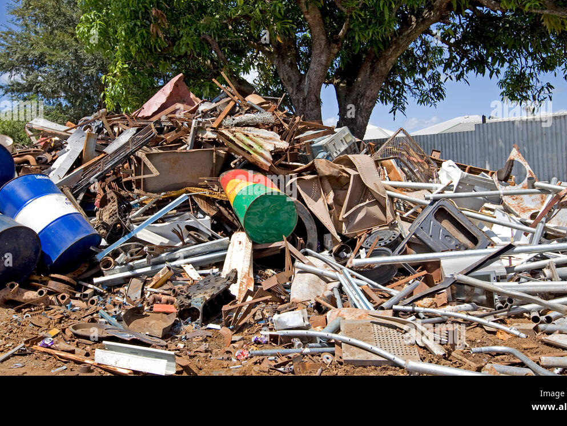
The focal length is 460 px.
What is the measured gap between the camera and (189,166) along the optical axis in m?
6.48

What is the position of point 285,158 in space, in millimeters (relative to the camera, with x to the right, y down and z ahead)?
(22, -808, 6880)

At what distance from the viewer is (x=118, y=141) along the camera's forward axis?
6.79m

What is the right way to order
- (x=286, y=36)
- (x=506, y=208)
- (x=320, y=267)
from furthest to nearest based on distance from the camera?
(x=286, y=36), (x=506, y=208), (x=320, y=267)

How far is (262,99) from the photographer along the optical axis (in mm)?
8434

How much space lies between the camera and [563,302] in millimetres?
4321

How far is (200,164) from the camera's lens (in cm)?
653

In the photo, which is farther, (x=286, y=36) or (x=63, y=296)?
(x=286, y=36)

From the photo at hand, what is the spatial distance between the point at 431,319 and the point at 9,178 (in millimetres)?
5365

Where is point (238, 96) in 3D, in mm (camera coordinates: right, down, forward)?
(-796, -2036, 8083)

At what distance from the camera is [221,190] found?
630 cm

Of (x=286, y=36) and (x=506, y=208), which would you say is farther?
(x=286, y=36)

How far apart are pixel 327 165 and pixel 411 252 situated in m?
1.62

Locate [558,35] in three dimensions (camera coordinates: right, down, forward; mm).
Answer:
(6348, -4101, 10902)

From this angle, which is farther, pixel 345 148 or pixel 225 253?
pixel 345 148

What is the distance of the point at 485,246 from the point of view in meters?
5.21

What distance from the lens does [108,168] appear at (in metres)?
6.53

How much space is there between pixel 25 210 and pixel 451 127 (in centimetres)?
1692

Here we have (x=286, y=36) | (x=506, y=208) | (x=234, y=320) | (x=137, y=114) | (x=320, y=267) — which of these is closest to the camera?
(x=234, y=320)

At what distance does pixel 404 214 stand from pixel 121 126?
15.3 feet

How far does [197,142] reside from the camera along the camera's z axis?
6.87m

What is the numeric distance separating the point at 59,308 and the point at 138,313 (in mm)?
1053

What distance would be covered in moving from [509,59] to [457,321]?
9631 mm
